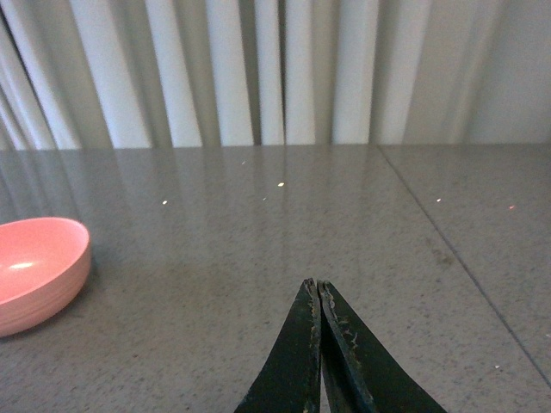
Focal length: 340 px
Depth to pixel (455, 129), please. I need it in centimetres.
Pixel (455, 129) sits about 71.4 cm away.
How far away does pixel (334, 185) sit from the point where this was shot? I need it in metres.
Somewhere near 0.545 m.
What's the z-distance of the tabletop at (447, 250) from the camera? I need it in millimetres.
Around 392 mm.
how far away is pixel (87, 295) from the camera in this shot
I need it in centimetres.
It's roughly 33.7 cm from the lens.
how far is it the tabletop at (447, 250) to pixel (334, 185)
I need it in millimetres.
About 204 mm.
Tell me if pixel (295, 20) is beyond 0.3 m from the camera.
yes
